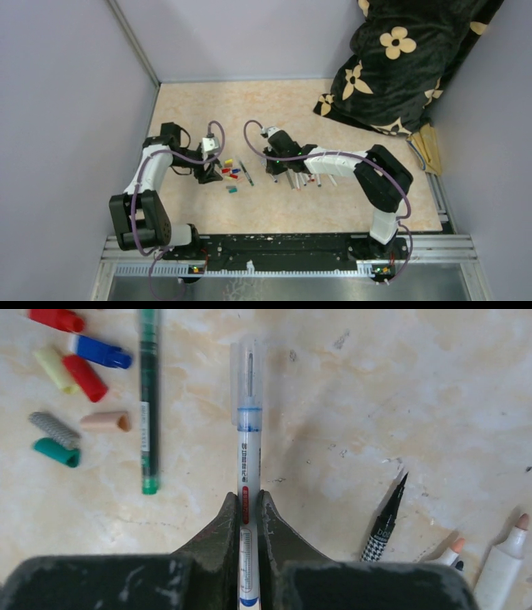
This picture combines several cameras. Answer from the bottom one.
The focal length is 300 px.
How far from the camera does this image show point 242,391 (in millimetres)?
137

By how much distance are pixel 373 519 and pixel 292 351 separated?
101 mm

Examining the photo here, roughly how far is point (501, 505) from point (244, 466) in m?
0.128

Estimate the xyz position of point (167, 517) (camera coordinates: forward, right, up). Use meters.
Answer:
(0.195, -0.066, -0.039)

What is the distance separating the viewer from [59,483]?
0.697ft

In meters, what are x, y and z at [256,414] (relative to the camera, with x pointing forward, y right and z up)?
(0.134, -0.004, 0.020)

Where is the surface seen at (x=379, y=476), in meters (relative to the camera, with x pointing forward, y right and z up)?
(0.158, 0.060, -0.009)

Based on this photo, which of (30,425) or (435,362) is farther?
(30,425)

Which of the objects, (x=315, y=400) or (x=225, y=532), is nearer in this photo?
(x=225, y=532)

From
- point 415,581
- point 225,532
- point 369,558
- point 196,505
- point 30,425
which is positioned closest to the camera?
point 415,581

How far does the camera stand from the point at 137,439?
0.619 ft

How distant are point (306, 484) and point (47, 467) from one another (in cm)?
19.0

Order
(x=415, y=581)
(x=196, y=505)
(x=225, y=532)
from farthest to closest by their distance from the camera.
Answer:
(x=196, y=505) > (x=225, y=532) > (x=415, y=581)

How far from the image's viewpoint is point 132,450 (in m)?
0.191

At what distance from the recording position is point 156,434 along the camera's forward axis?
18.2 cm

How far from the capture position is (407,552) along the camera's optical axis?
162 mm

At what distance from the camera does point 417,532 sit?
15.9 cm

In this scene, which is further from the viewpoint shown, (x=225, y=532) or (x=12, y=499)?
(x=12, y=499)

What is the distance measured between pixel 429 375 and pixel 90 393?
0.192 m

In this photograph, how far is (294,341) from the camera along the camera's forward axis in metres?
0.154

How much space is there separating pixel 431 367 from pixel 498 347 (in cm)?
2.8

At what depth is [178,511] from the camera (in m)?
0.192
